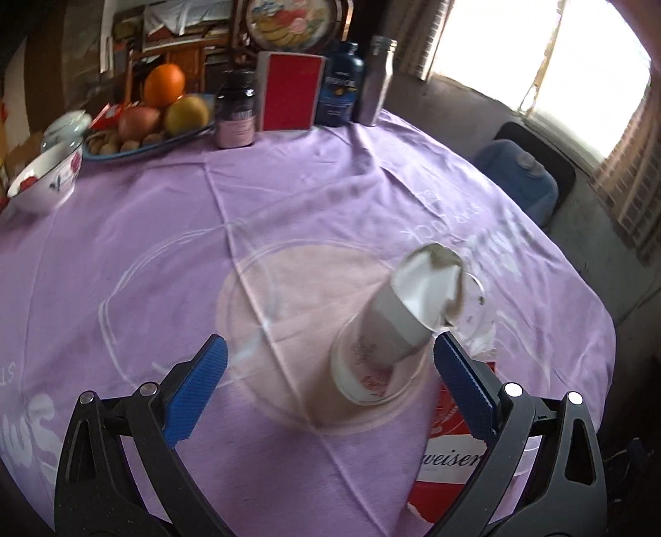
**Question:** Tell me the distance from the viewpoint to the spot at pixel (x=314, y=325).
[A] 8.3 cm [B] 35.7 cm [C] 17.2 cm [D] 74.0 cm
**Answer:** C

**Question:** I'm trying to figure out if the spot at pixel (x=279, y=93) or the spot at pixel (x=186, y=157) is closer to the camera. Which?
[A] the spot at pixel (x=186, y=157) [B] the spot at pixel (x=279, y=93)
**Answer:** A

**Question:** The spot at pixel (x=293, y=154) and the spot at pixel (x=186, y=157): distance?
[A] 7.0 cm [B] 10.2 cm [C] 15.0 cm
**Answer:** C

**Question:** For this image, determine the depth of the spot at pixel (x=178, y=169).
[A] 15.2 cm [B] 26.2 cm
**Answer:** B

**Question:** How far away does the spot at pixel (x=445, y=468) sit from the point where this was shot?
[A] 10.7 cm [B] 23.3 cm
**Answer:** A

